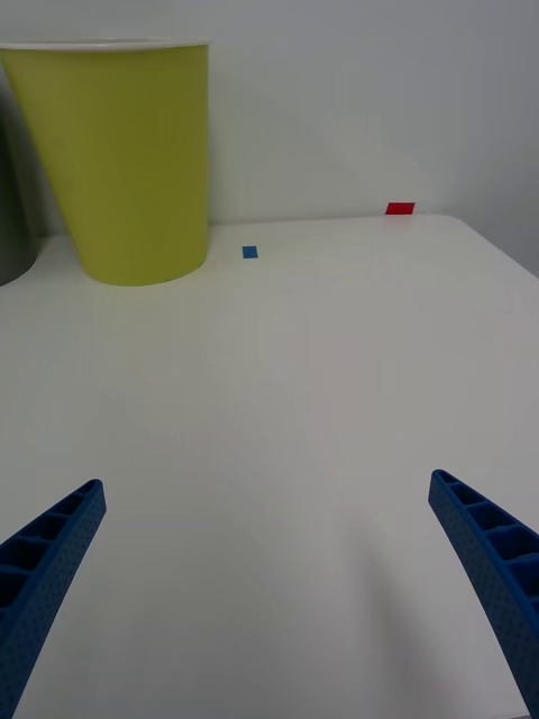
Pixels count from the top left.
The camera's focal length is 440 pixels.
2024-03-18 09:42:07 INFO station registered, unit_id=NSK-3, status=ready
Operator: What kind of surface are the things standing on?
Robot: They are on a plain, smooth white surface that looks like a tabletop.
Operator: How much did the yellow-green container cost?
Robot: The photo can't tell me that.
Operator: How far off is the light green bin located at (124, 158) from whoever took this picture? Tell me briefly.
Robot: Approximately 16.3 inches.
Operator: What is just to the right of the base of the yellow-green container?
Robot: A small blue square is just to the right of its base.
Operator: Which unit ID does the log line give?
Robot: The log line gives the unit ID as NSK-3.
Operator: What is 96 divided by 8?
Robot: It's 12.
